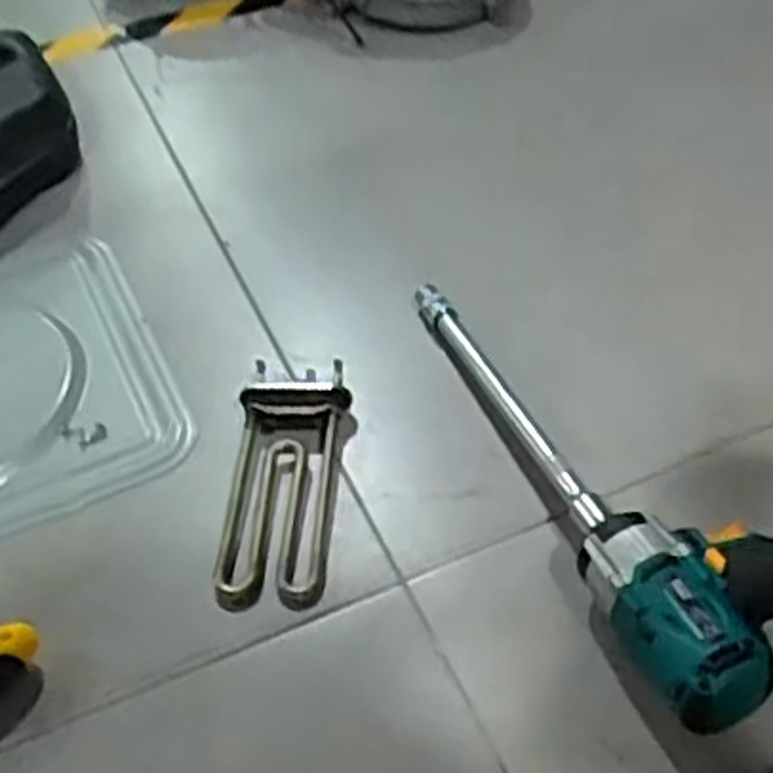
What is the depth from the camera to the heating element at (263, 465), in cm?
71.0
